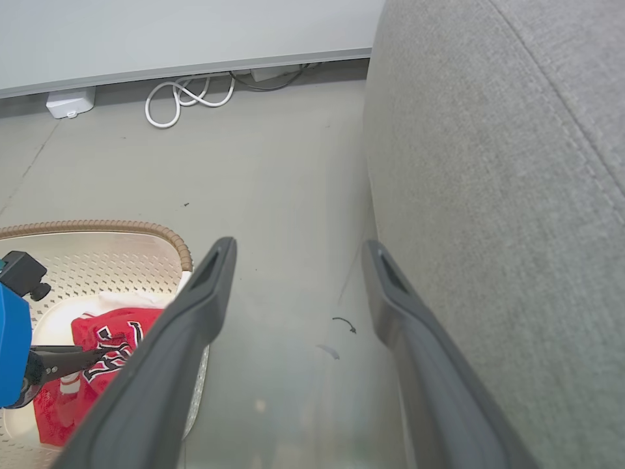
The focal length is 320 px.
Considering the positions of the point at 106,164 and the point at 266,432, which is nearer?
the point at 266,432

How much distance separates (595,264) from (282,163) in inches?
20.10

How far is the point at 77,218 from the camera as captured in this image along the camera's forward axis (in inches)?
20.55

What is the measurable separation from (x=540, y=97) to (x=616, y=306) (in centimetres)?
8.9

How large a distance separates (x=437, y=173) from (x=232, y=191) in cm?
41.5

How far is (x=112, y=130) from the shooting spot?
64.1 centimetres

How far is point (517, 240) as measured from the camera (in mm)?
127

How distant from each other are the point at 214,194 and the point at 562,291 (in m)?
0.508

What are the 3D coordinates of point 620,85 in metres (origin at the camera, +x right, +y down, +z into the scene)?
(0.116, -0.056, 0.116)

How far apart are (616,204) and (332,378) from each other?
1.121 ft

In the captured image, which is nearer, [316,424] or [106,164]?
[316,424]

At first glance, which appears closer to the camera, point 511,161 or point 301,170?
point 511,161

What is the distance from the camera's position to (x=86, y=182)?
0.566 meters

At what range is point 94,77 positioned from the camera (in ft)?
2.034

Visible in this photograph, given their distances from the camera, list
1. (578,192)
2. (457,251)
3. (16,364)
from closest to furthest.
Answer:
(578,192) → (457,251) → (16,364)

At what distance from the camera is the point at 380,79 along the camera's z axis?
32.0 centimetres

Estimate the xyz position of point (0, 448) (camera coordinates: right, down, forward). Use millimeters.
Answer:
(-317, 218, 292)

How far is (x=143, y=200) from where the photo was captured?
0.539 metres

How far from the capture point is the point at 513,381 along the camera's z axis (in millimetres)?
117

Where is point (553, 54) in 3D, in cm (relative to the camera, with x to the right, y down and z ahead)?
(10.6, -7.9, 13.7)

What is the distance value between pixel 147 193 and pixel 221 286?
538mm

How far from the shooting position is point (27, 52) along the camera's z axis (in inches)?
22.21

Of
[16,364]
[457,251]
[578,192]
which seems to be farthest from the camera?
[16,364]
